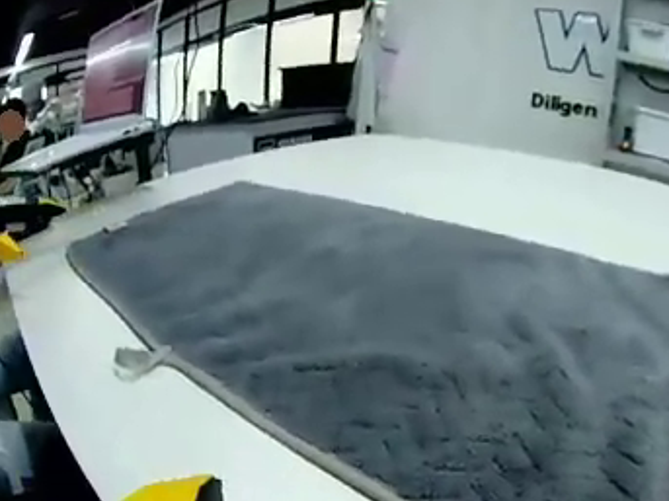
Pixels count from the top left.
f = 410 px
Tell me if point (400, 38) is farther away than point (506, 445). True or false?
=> True
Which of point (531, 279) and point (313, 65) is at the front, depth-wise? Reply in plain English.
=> Point (531, 279) sits closer.
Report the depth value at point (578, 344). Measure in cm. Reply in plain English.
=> Somewhere near 22.8 cm.
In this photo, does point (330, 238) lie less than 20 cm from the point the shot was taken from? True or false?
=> False
